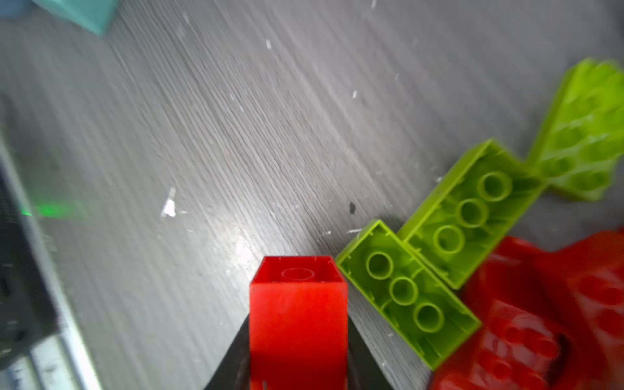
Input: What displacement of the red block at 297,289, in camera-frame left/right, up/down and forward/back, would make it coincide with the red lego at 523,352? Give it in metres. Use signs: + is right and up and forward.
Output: [0.104, -0.040, 0.032]
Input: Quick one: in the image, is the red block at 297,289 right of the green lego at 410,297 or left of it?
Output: left
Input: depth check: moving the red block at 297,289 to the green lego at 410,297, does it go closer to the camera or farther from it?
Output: farther
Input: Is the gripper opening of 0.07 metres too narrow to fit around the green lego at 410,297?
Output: No
